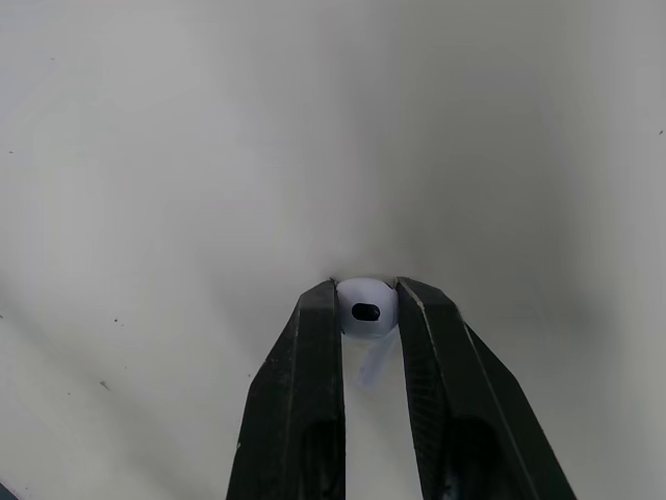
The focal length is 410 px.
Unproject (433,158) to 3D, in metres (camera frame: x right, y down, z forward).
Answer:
(0.021, -0.020, 0.088)

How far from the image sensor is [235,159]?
0.301 feet

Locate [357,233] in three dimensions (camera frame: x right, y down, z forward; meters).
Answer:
(0.005, -0.004, 0.098)

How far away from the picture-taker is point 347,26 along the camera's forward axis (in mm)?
79

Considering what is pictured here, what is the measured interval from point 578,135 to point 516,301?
40 mm

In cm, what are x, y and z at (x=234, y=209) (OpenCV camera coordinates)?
(-2.4, -1.0, 9.7)

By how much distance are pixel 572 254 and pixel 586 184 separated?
17 mm

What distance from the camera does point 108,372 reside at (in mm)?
127

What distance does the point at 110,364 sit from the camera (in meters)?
0.125

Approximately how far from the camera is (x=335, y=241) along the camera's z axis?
3.91 inches

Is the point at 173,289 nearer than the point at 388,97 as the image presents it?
No

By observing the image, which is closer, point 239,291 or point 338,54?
point 338,54

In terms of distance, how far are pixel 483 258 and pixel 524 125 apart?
0.103ft

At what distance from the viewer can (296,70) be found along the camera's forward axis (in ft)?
0.271

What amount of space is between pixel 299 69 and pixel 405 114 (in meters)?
0.024

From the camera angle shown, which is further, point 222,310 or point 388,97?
point 222,310

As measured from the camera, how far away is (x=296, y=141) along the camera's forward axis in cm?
8.9

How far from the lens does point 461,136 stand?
8.5cm

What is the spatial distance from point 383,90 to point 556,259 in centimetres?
5.6

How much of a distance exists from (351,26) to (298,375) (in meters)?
0.066

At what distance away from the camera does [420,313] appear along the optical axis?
0.257ft
